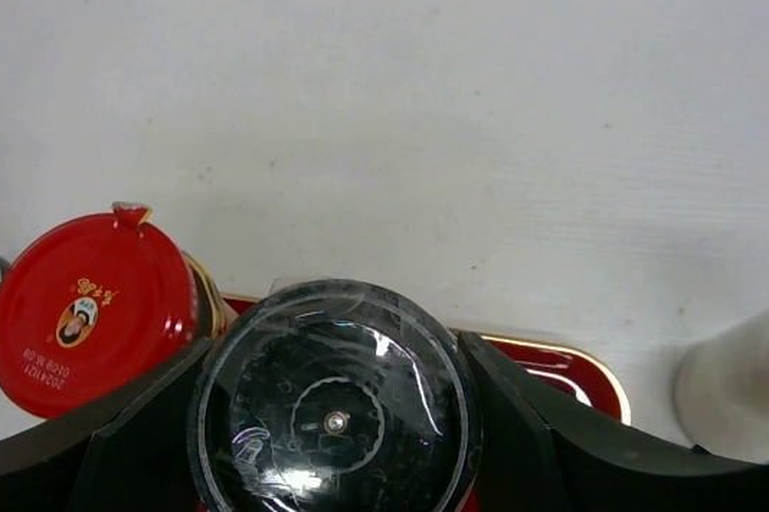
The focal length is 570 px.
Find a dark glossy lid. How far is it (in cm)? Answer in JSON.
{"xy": [336, 427], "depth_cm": 11.6}
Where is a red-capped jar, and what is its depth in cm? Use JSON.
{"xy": [102, 298], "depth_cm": 16.7}
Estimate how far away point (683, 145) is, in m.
0.308
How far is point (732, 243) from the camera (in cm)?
28.7
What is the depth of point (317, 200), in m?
0.327
